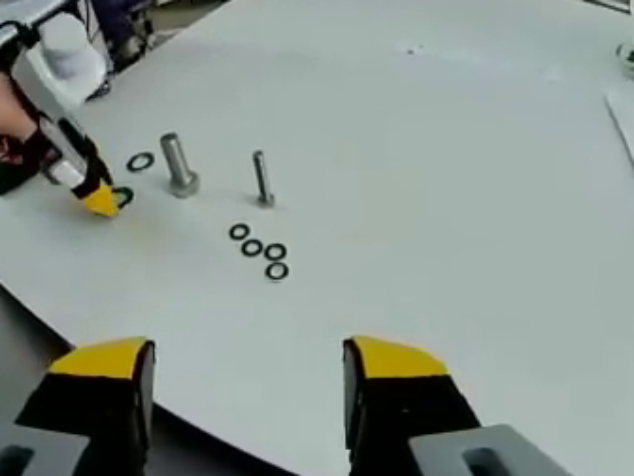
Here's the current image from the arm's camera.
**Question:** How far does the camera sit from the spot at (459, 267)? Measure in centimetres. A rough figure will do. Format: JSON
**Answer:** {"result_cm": 32}

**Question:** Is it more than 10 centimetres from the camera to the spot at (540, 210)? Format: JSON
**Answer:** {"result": true}

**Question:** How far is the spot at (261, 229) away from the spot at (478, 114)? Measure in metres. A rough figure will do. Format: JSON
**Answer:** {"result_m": 0.31}

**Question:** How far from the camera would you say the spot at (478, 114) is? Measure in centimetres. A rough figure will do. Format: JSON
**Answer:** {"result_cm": 46}

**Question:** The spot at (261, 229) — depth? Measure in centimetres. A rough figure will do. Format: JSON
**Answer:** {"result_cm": 36}

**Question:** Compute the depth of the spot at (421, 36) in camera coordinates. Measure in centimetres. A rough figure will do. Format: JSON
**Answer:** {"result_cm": 62}

